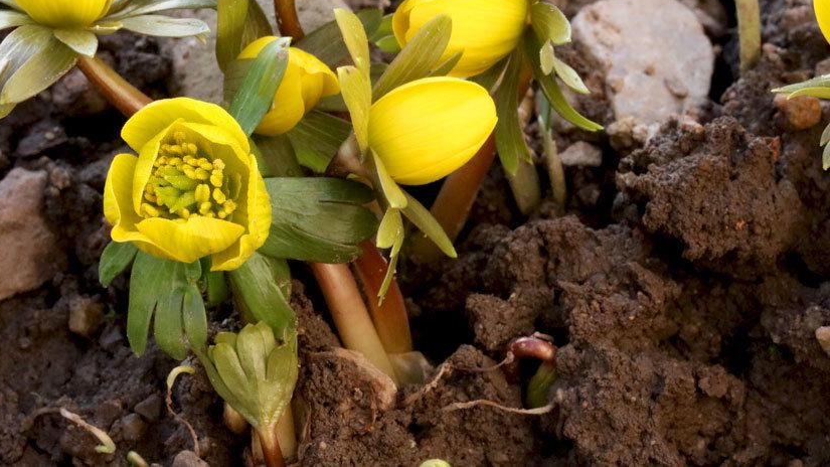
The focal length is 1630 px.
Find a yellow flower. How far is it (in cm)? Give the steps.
Location: (188, 186)
Opposite edges: (134, 116), (244, 261)
Size in pixels = sqrt((244 - 134)^2 + (261 - 116)^2) = 182 px
Actual size ≈ 2.4 cm
Depth = focal length * actual size / size in pixels = 1630 * 2.4 / 182 = 21.5 cm
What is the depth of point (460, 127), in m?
0.22
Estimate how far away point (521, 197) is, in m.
0.27
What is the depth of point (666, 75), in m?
0.28
